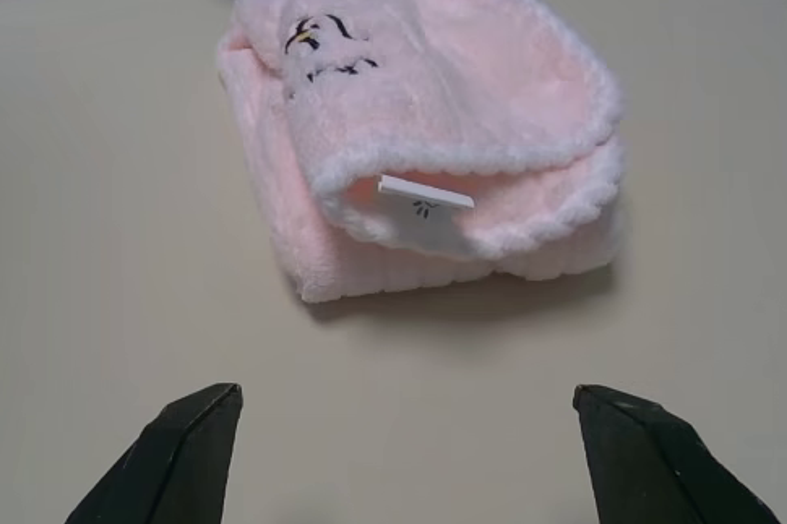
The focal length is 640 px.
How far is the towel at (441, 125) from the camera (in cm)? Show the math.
Actual size ~ 12.6 cm
Endpoints: (246, 145), (621, 108)
Apparent size = sqrt((621 - 246)**2 + (145 - 108)**2) = 377 px
Distance = focal length * actual size / apparent size = 640 * 12.6 / 377 = 21.4 cm
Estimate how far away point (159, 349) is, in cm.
18.7
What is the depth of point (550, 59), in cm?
21.7
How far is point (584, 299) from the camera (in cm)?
20.9
